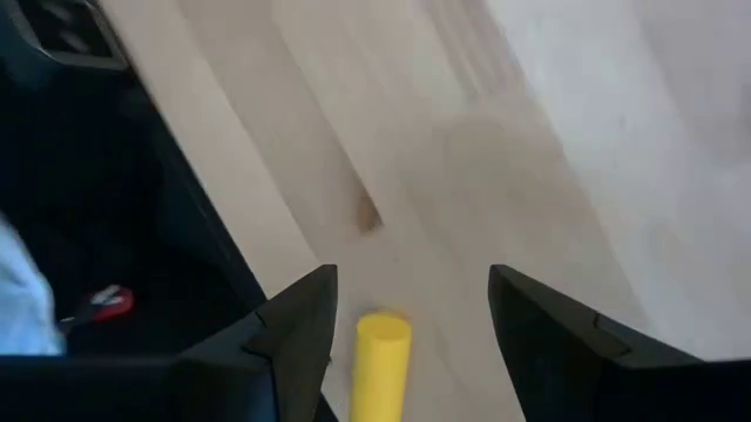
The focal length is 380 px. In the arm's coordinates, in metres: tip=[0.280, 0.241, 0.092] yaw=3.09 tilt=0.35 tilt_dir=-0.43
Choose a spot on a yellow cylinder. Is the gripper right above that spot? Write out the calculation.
Yellow cylinder: pixel (381, 363)
Going straight down, the gripper lands at: (458, 210)
Error right in the image: about -0.032 m
Error up in the image: about -0.079 m
Image right, in the arm's axes = (cos(yaw), sin(yaw)) = (cos(3.09), sin(3.09)) = (-0.999, 0.052)
Image up, in the arm's axes = (-sin(yaw), cos(yaw)) = (-0.052, -0.999)
Move = error right * image right + error up * image up = -0.032 * (-0.999, 0.052) + (-0.079) * (-0.052, -0.999) = (0.036, 0.077) m
New position = tip + move = (0.280, 0.241) + (0.036, 0.077) = (0.316, 0.318) m
Distance to move = sqrt(0.036^2 + 0.077^2) = 0.085 m
Lined up (within 0.02 m)? 0.085 >= 0.02, so no
